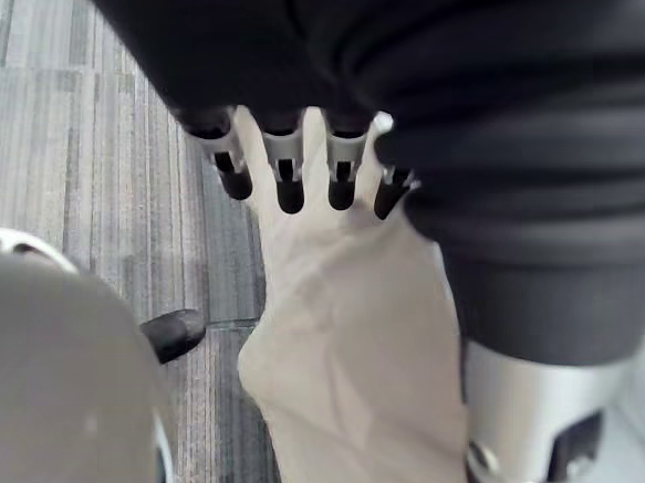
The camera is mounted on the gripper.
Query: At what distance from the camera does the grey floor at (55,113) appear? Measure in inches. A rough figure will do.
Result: 21 in
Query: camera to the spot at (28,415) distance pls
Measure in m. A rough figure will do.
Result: 0.14 m
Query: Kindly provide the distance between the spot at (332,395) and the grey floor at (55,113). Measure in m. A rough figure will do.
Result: 0.64 m
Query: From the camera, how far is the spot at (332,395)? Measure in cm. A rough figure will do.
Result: 15 cm
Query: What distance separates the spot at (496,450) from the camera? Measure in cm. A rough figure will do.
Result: 6 cm
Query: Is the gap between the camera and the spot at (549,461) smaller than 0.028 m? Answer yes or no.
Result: No
